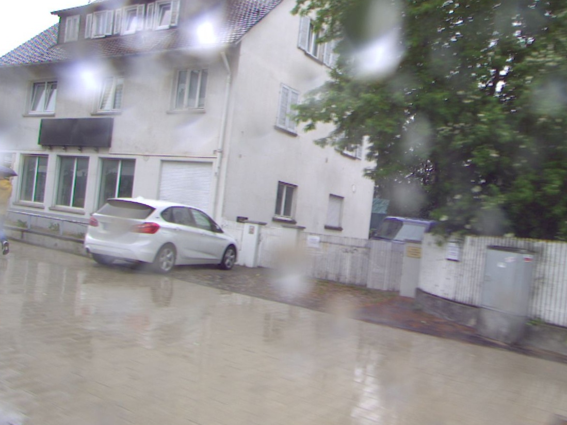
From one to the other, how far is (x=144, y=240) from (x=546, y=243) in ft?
26.1

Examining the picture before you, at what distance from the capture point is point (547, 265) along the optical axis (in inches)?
282

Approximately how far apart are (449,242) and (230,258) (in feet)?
21.4

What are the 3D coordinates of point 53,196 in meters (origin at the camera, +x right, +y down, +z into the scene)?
(-8.92, -0.55, 21.76)

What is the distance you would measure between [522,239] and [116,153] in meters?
15.0

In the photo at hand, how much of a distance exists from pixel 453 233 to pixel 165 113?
38.8ft

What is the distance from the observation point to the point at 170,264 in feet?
38.7

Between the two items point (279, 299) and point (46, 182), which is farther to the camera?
point (46, 182)

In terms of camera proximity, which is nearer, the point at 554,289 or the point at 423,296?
the point at 554,289

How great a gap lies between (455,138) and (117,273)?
7422 millimetres

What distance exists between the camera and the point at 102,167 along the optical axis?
20201mm

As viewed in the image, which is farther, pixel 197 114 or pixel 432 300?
pixel 197 114

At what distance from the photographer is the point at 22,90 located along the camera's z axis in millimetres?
23790

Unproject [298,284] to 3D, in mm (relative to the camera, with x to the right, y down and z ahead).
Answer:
(396, 1684, 12355)

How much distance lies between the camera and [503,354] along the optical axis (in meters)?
6.89

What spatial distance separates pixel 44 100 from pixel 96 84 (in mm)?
3629

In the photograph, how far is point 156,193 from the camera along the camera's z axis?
17974 millimetres

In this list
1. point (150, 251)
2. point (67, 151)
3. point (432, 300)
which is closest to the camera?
point (432, 300)

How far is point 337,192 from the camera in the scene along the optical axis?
2112cm

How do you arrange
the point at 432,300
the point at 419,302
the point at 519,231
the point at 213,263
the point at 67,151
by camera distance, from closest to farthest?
the point at 519,231 → the point at 432,300 → the point at 419,302 → the point at 213,263 → the point at 67,151

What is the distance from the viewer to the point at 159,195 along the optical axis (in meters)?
18.0

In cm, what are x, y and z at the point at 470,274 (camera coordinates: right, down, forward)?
(332, 105, 863)

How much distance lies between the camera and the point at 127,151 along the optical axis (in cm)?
1915
